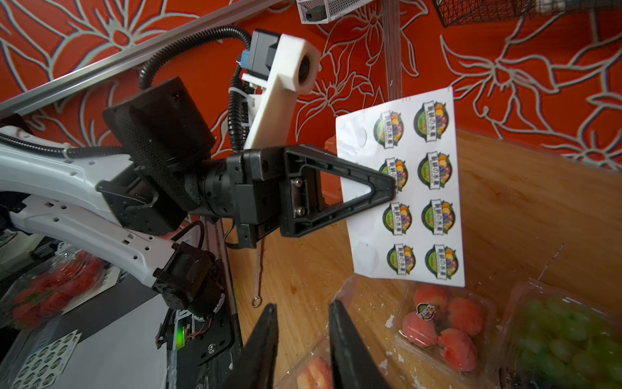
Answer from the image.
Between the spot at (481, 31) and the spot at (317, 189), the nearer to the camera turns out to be the spot at (317, 189).
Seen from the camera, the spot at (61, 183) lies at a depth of 0.262 m.
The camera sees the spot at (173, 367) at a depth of 0.389 m.
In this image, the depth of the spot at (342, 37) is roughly 0.657 m.
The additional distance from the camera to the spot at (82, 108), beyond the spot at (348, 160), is 0.307 m.
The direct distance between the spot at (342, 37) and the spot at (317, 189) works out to 0.642 m.
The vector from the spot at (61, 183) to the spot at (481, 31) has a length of 0.809 m.
